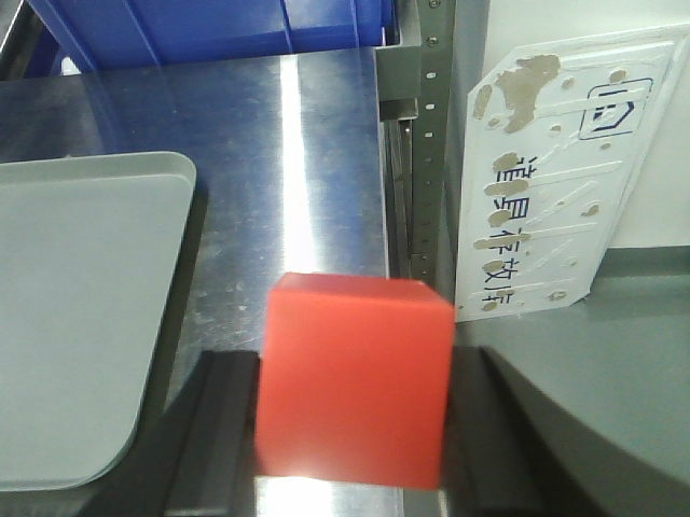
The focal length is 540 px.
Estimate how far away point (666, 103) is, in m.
0.801
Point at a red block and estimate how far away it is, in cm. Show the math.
Position in the image: (356, 368)
Opposite edges: (261, 370), (446, 387)
Apparent span = √((446 - 261)² + (387 - 370)²) = 186 px
Physical span ≈ 3.2 cm
Distance = focal length · physical span / apparent span = 540 · 3.2 / 186 = 9.3 cm
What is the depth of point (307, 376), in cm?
9.1
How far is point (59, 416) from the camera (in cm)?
29.8
